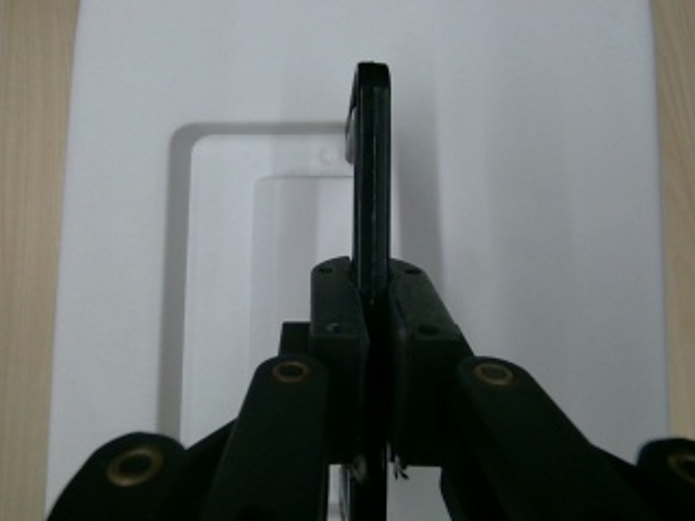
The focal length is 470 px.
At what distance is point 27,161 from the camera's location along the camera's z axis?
12.64 inches

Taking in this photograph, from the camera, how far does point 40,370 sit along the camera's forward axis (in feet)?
1.002

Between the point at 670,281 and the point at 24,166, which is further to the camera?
the point at 670,281

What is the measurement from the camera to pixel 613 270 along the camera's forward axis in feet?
0.406

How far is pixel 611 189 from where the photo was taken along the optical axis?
0.129m

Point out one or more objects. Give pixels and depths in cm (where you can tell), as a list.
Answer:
- handle (372, 163): 8.5 cm
- white lid (511, 218)

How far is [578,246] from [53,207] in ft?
1.087

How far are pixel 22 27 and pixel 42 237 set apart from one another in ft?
0.526

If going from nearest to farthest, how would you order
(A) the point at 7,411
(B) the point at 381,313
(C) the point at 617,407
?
1. (B) the point at 381,313
2. (C) the point at 617,407
3. (A) the point at 7,411

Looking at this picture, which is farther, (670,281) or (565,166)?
(670,281)

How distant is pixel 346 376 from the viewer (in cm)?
7.2

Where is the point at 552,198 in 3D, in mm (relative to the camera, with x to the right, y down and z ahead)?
(54, -16, 127)

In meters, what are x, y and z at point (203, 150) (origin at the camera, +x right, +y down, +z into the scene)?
(-0.042, -0.032, 0.135)

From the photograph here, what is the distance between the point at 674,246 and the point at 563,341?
0.293 meters

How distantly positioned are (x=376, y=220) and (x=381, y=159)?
0.011 m

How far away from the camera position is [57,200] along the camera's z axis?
319 millimetres

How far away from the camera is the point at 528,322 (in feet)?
0.397

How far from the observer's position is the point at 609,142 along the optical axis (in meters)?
0.132
